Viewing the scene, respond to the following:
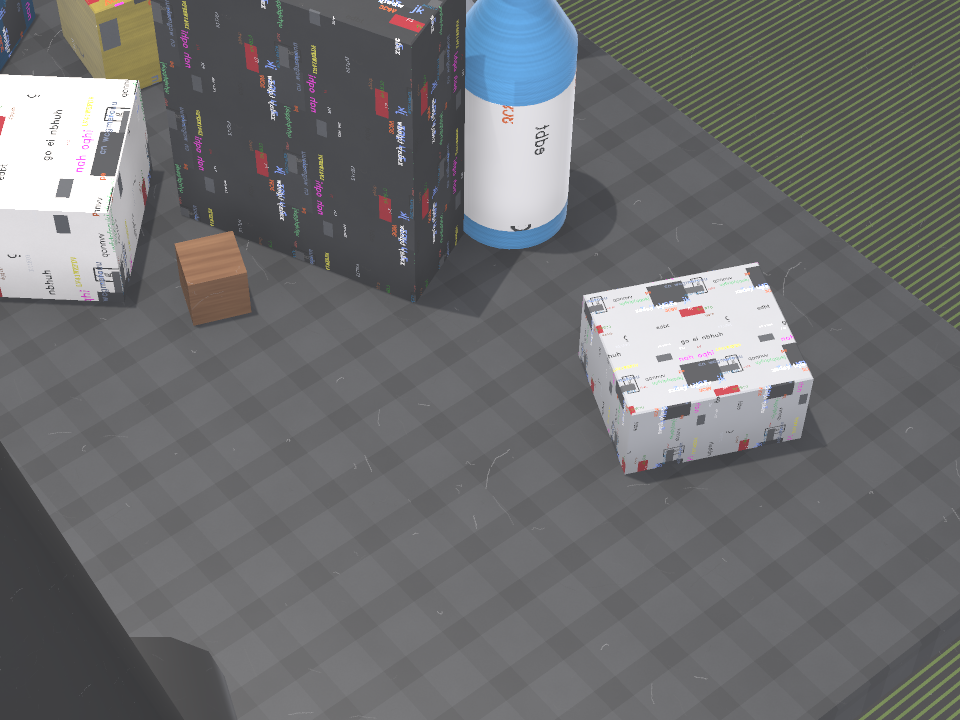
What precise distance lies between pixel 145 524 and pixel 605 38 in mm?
1505

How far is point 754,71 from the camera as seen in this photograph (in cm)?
239.7

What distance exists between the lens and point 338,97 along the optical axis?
1.046 metres

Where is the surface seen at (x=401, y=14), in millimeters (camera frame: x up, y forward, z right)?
(172, 1008, -39)

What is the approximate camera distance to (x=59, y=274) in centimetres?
112.2

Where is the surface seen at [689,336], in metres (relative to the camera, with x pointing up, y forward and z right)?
(0.012, 1.060, 0.110)

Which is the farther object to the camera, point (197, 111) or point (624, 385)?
point (197, 111)

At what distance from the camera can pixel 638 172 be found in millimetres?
1211

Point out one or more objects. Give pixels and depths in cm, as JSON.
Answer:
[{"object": "cube", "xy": [213, 278], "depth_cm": 110.6}]

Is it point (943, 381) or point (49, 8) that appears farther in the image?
point (49, 8)

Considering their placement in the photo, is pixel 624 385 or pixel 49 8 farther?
pixel 49 8

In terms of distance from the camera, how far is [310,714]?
97.0cm

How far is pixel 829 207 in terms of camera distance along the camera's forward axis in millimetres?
2253

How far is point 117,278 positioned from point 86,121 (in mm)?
90

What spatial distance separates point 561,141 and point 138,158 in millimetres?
244

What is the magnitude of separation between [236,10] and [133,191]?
15.9cm

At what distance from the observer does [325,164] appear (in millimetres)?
1089

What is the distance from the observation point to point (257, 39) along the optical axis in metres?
1.043
